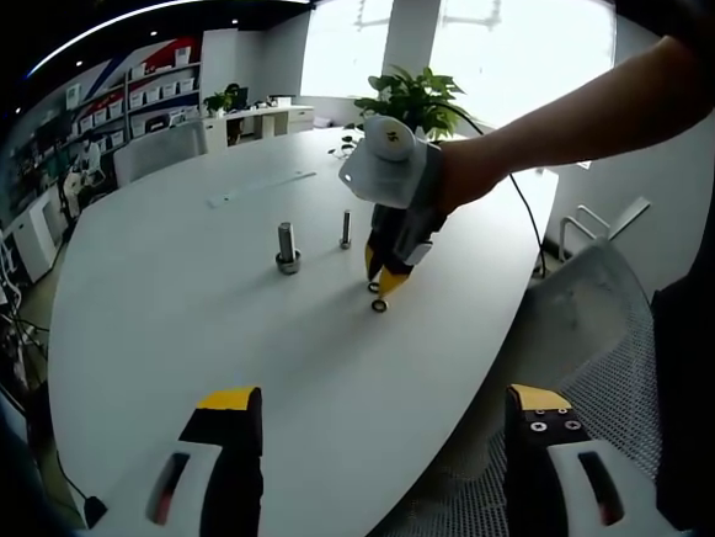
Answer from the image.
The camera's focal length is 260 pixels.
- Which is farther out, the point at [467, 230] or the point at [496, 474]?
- the point at [467, 230]
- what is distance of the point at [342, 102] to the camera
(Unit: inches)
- around 120.8 inches
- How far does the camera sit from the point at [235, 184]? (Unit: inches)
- around 23.7 inches
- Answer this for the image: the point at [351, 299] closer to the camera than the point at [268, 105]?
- yes
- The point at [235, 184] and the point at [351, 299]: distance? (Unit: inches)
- around 19.6 inches
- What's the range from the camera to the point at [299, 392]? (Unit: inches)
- around 8.5 inches
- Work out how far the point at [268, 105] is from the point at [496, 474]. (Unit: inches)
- around 165.3 inches
